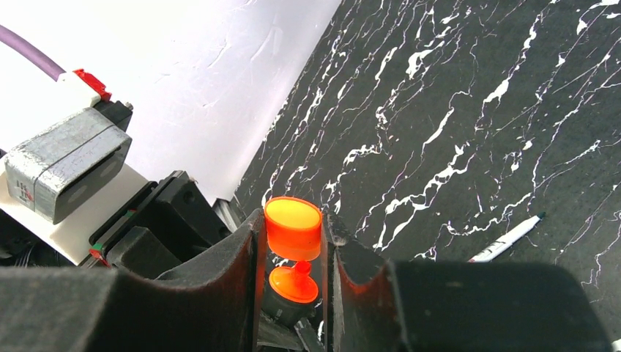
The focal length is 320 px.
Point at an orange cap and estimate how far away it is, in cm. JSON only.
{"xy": [291, 215], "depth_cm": 13.5}
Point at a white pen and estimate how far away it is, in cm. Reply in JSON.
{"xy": [521, 230], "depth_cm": 26.2}
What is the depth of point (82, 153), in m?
0.131
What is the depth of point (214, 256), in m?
0.089
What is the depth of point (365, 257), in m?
0.087
